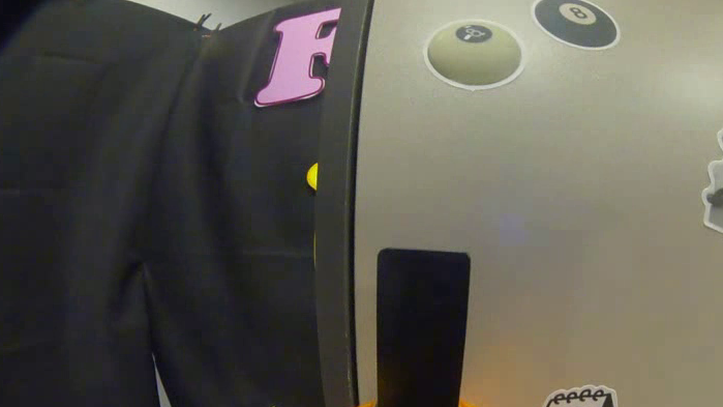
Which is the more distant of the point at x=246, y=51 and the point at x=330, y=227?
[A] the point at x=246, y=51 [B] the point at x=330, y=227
A
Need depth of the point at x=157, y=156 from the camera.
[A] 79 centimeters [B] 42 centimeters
A
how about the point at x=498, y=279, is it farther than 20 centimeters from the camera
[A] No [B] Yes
A
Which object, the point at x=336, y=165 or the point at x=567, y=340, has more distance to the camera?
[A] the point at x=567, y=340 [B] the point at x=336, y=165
B
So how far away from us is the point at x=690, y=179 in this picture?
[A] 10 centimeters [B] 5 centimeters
A
